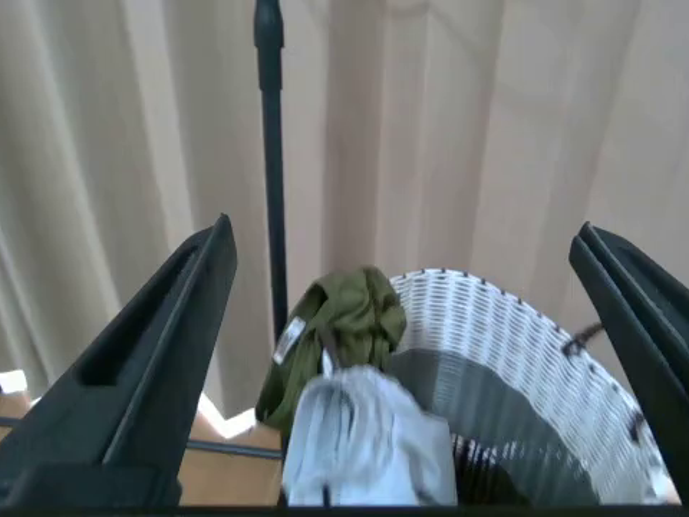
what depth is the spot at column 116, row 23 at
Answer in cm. Estimated at 67.1cm.
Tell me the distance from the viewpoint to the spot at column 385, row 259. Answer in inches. Roughly 33.2in.
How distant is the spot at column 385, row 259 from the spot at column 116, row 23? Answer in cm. Just about 53.9cm.
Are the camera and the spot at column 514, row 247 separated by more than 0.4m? yes
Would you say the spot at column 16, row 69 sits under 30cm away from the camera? no
